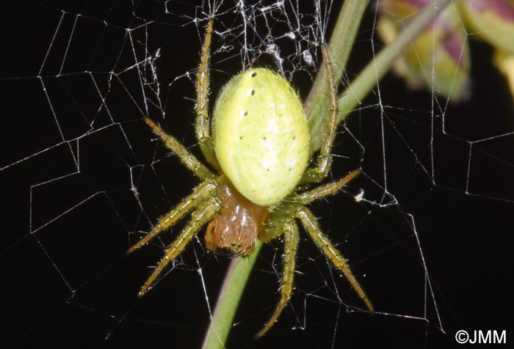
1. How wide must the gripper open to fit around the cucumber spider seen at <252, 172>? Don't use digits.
one centimetre
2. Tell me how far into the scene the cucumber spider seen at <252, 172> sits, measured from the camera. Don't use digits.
three centimetres
